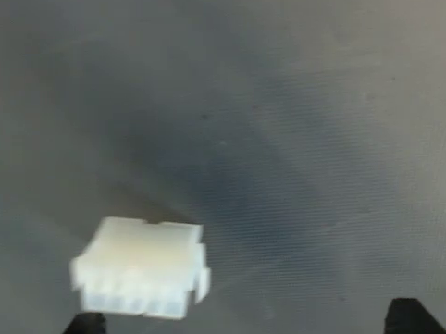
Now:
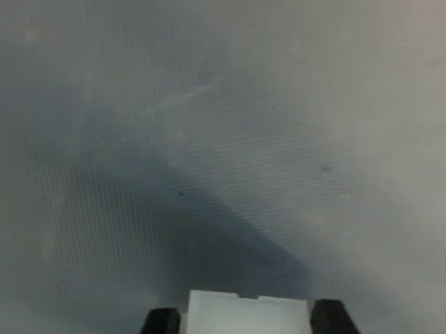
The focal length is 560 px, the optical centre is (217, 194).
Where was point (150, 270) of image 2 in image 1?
[57, 198]
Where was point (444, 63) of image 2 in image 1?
[295, 27]
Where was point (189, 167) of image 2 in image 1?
[86, 105]
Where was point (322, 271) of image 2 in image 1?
[204, 211]
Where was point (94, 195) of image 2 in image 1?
[7, 125]
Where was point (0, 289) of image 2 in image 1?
out of view
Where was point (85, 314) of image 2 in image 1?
[2, 234]
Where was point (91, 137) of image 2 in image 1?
[3, 72]
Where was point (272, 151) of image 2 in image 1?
[156, 96]
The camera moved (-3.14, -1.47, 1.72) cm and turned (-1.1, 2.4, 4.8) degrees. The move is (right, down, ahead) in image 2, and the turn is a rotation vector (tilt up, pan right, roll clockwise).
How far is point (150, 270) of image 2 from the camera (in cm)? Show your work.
Same point in image 1: (57, 198)
Lens distortion: small
With the camera's turn undone = (57, 198) rotated by (1.1, -2.4, -4.8) degrees = (32, 202)
Disparity in x = 32 - 150 = -118 px
Pixels from centre = 32 - 217 = -185 px
Depth = (focal length * move right - pixels from centre * move ahead) / disparity = (560 * (-3.14) - (-185) * 1.72) / (-118) = (-1758.4 - (-318.2)) / (-118) = -1440.2 / (-118) = 12.2 cm
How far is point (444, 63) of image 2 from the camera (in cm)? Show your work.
Same point in image 1: (295, 27)
Lens distortion: small
With the camera's turn undone = (295, 27) rotated by (1.1, -2.4, -4.8) degrees = (257, 11)
Disparity in x = 257 - 444 = -187 px
Pixels from centre = 257 - 217 = 40 px
Depth = (focal length * move right - pixels from centre * move ahead) / disparity = (560 * (-3.14) - 40 * 1.72) / (-187) = (-1758.4 - 68.8) / (-187) = -1827.2 / (-187) = 9.8 cm
